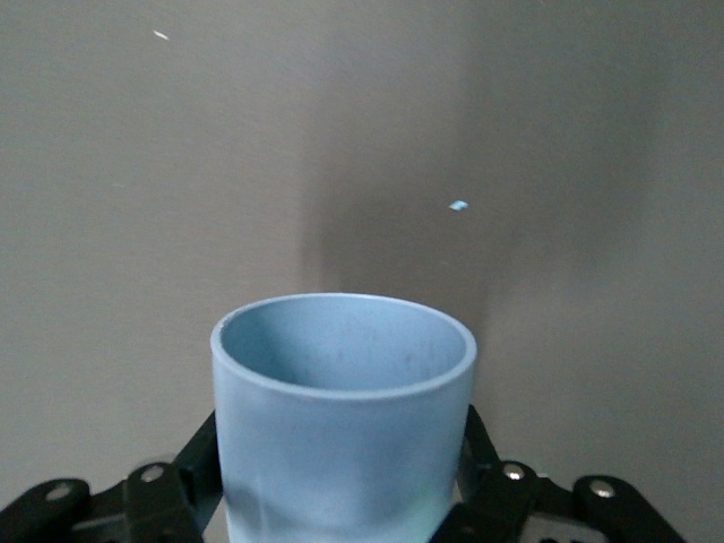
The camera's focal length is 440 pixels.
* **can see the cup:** Yes
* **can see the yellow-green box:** No
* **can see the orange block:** No
